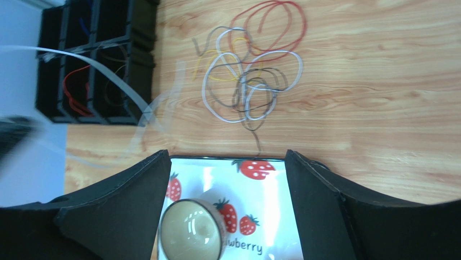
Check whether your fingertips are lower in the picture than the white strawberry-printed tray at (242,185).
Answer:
no
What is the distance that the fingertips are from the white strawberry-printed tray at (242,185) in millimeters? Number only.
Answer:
297
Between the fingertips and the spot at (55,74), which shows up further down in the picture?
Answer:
the fingertips
